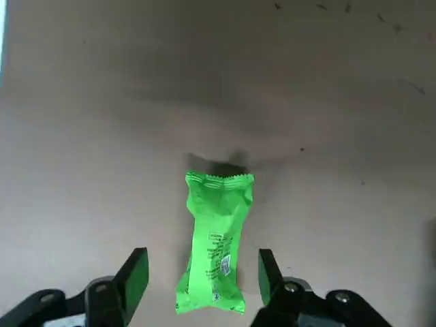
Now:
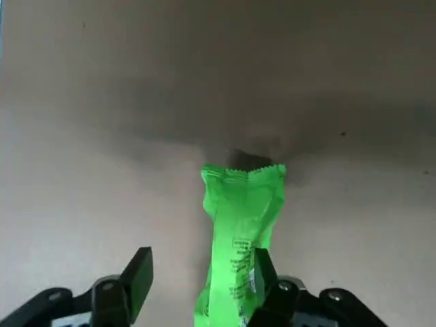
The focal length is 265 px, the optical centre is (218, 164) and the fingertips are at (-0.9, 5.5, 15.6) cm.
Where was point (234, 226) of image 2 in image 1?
[210, 222]
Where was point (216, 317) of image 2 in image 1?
[195, 294]
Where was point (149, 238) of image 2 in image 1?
[137, 233]
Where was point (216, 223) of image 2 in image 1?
[197, 220]
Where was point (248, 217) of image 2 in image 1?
[222, 215]
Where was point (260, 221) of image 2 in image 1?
[232, 218]
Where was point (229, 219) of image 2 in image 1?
[207, 217]
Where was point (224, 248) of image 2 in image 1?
[202, 240]
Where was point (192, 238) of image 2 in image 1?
[174, 231]
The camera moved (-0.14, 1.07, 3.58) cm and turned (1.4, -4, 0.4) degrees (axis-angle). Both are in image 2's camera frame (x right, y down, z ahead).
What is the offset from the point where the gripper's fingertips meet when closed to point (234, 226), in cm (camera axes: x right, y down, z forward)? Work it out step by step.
In image 1: (210, 222)
Lens distortion: small
With the camera's turn undone = (210, 222) rotated by (-1.4, 4, -0.4) degrees = (229, 229)
Shift in x = 229 - 234 = -5 px, too small to triangulate
Estimated depth ≈ 14.4 cm
Right of the camera = (x - centre x) · depth / focal length = (234 - 218) · 14.4 / 265 = 0.9 cm
Down from the camera = (y - centre y) · depth / focal length = (226 - 164) · 14.4 / 265 = 3.4 cm
From the fingertips = (right, down, depth) - fingertips = (0.9, 3.4, 14.4) - (-0.9, 5.5, 15.6) = (1.8, -2.1, -1.2) cm
Would the fingertips close on that exact spot? no
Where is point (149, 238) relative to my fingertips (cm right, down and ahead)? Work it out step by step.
In image 1: (137, 233)
Lens distortion: small
With the camera's turn undone = (137, 233) rotated by (-1.4, 4, -0.4) degrees = (157, 239)
Shift in x = 157 - 149 = 8 px, too small to triangulate
Estimated depth ≈ 21.1 cm
Right of the camera = (x - centre x) · depth / focal length = (149 - 218) · 21.1 / 265 = -5.5 cm
Down from the camera = (y - centre y) · depth / focal length = (238 - 164) · 21.1 / 265 = 5.9 cm
From the fingertips = (right, down, depth) - fingertips = (-5.5, 5.9, 21.1) - (-0.9, 5.5, 15.6) = (-4.6, 0.4, 5.5) cm
Would the fingertips close on that exact spot? no
